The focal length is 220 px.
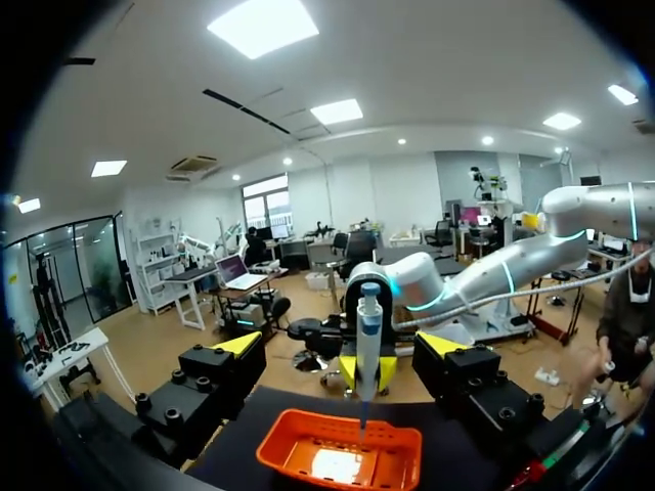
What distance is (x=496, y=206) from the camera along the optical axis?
1.670 metres

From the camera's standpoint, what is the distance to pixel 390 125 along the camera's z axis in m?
2.932

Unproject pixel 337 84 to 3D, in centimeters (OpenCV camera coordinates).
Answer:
(-1.2, -179.3, 174.6)

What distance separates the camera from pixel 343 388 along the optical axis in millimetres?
1424

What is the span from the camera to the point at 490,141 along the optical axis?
321.1 cm

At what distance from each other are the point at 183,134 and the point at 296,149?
2032 millimetres

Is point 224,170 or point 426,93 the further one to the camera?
point 224,170

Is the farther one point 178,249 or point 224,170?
point 224,170

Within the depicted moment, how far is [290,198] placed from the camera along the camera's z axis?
5.365m

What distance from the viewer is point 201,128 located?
6.357 ft

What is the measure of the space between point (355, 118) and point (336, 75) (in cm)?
105.8

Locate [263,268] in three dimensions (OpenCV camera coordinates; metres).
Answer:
(-0.770, 0.130, 2.145)

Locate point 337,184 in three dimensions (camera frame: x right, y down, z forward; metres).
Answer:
(-0.026, -1.669, 4.896)

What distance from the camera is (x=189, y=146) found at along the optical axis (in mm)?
2297

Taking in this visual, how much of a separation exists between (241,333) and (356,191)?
386.0cm

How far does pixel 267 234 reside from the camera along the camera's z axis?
5.530 meters

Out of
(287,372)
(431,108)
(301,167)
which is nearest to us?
(287,372)

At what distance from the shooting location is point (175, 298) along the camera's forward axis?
2.502 metres

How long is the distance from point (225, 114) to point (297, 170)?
3.364 metres

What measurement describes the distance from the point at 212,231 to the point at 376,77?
16.144 ft

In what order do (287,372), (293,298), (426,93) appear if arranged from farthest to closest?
1. (293,298)
2. (426,93)
3. (287,372)

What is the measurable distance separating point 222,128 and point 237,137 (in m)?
0.440

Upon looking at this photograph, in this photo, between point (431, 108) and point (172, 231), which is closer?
point (431, 108)
